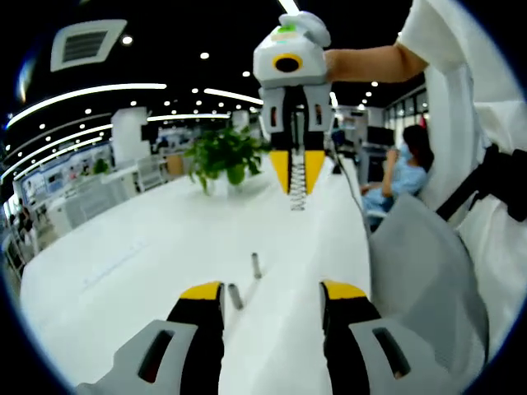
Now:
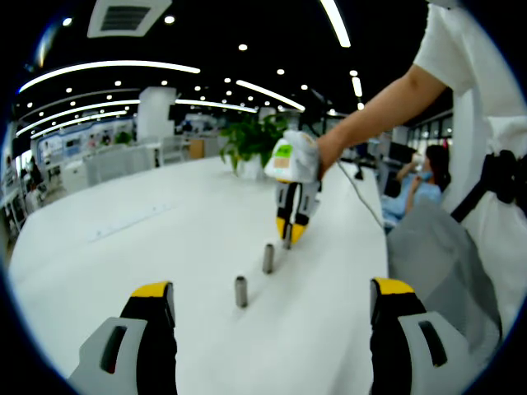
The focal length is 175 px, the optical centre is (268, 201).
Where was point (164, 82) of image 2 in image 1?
[133, 103]
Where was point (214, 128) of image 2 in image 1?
[190, 140]
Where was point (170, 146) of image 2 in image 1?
[148, 167]
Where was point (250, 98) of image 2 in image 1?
[221, 104]
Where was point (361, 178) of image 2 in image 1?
[339, 172]
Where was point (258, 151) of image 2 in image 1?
[224, 167]
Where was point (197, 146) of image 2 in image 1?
[174, 163]
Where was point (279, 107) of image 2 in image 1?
[251, 108]
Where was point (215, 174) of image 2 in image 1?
[187, 196]
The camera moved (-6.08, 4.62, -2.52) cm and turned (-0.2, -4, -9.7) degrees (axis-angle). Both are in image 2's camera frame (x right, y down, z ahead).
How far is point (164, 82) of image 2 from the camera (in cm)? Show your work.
In image 1: (133, 103)
Lens distortion: too large to triangulate
Depth by eye ≈ 369.3 cm
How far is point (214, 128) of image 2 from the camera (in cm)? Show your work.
In image 1: (190, 140)
Lens distortion: too large to triangulate
Depth by eye ≈ 560.4 cm
